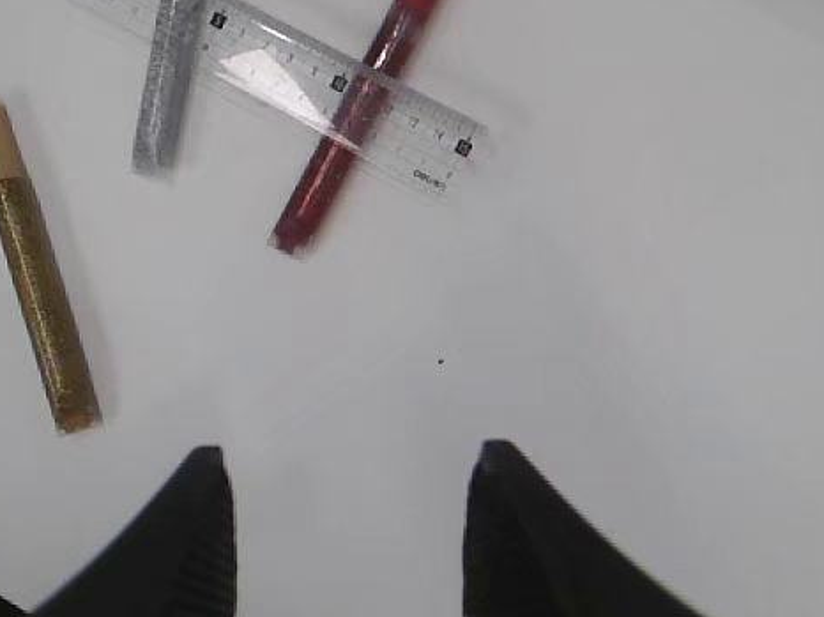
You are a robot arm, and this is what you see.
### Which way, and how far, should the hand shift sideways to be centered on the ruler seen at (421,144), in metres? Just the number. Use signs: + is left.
-0.031

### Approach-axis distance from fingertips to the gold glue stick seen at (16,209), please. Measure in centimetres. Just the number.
21.2

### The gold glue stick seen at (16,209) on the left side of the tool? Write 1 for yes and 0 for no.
1

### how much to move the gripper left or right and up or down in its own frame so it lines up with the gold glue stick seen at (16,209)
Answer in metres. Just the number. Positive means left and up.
[0.118, -0.035]

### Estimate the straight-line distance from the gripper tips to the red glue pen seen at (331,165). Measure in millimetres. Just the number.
201

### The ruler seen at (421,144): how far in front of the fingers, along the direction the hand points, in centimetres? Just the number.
19.7

